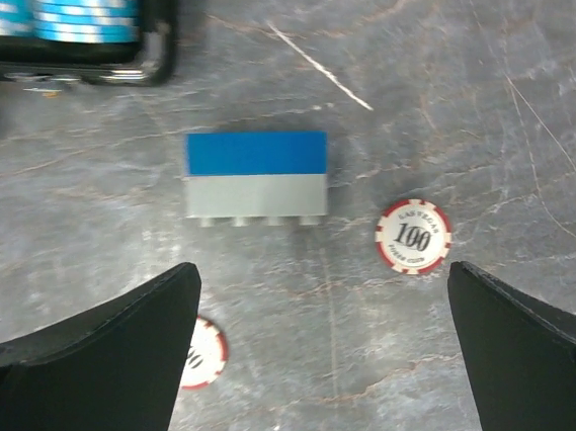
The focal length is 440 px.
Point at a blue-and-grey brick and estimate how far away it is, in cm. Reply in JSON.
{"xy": [255, 177], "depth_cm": 19.9}
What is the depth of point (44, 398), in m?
0.068
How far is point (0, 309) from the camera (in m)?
0.234
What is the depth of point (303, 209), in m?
0.201
